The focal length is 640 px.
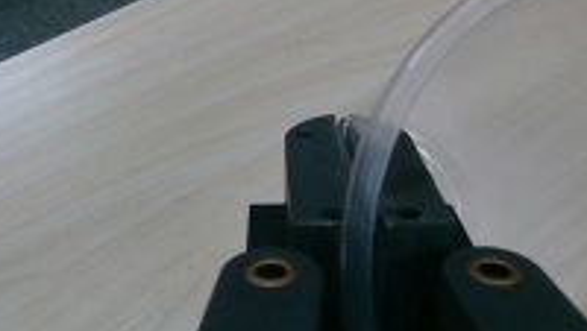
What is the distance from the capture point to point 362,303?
83 millimetres

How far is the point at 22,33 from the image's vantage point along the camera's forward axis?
46.99 inches

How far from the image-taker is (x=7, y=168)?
284 mm

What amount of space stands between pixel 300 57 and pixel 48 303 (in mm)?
165

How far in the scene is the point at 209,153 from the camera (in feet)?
0.959

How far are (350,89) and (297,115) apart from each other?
0.102 ft

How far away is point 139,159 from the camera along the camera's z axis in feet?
0.949

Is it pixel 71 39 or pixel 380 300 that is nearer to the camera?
pixel 380 300

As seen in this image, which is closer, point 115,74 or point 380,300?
point 380,300

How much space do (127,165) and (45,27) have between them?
1032 mm

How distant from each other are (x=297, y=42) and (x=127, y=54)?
8.8cm

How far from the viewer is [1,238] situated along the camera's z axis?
10.49 inches

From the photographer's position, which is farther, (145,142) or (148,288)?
(145,142)

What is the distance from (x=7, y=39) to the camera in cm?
118.3

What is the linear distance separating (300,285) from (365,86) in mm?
252

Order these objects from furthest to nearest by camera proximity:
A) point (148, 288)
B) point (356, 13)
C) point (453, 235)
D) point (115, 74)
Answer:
point (356, 13) > point (115, 74) > point (148, 288) > point (453, 235)

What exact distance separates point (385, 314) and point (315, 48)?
0.847 ft

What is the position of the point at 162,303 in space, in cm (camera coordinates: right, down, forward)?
(-5.1, 5.4, 25.5)

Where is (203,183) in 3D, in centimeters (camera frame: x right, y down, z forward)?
(-4.0, 0.8, 28.4)

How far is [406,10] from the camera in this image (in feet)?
1.133

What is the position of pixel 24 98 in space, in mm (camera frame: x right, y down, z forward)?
(-130, -33, 306)

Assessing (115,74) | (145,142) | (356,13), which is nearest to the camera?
(145,142)

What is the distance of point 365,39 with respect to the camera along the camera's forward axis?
33.3 centimetres
